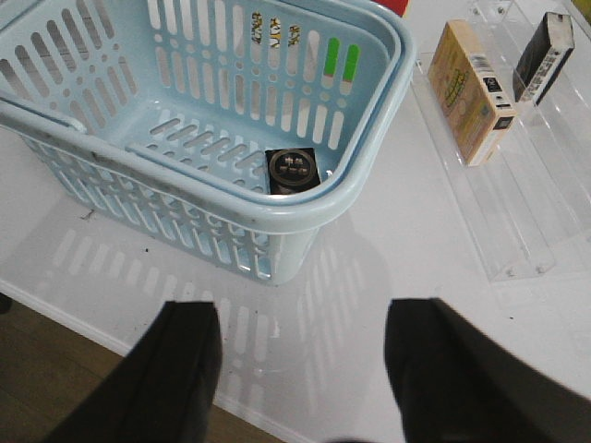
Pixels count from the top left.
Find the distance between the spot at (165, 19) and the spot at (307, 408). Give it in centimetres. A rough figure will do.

~39cm

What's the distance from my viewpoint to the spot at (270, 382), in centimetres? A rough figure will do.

~39cm

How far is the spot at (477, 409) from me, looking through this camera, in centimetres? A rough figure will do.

~8cm

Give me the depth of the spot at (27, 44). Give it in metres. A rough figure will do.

~0.37m

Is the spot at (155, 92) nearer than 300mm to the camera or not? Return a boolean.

False

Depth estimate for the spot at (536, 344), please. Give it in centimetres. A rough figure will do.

~42cm

